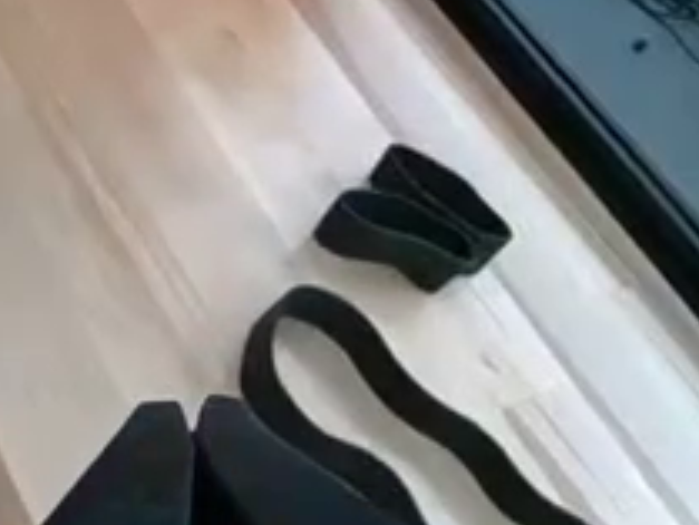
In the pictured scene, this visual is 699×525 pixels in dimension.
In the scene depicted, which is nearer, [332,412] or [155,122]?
[332,412]

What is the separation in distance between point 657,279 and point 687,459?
0.304 feet

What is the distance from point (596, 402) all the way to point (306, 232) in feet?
0.397

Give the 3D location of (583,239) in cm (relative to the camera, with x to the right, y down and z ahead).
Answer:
(9.3, -1.0, 48.4)

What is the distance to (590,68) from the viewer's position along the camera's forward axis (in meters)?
2.639

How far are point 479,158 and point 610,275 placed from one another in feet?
0.230

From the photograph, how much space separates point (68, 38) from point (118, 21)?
28 millimetres

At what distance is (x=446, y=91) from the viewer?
502 millimetres

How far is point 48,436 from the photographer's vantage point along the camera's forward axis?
0.281 meters

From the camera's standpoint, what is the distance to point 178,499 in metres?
0.080

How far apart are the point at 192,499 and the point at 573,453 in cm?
32.6

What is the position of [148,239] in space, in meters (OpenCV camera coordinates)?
(-0.065, -0.008, 0.347)

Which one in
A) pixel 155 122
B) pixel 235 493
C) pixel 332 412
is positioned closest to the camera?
pixel 235 493

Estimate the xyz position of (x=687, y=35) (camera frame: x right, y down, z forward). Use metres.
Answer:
(0.837, -0.586, 3.055)

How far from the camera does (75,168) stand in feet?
1.142

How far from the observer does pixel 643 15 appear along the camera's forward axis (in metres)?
3.000

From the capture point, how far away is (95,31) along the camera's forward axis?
398mm

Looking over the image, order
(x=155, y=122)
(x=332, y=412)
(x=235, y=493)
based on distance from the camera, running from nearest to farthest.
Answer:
(x=235, y=493)
(x=332, y=412)
(x=155, y=122)

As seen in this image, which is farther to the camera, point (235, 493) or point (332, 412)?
point (332, 412)

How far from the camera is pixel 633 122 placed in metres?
2.581

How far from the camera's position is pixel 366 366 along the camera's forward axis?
36.0cm

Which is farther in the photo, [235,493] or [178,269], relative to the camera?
[178,269]

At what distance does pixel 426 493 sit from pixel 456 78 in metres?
0.230
